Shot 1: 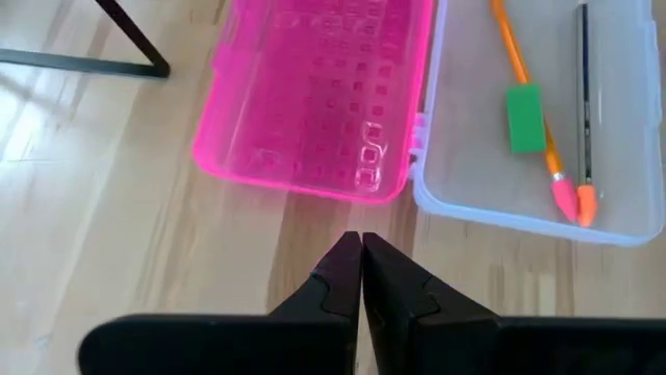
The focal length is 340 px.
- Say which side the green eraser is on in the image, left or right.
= right
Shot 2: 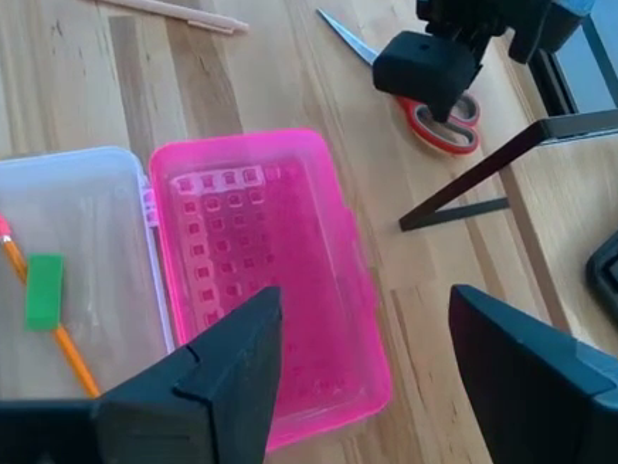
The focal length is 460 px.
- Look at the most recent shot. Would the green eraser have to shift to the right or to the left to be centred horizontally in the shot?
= right
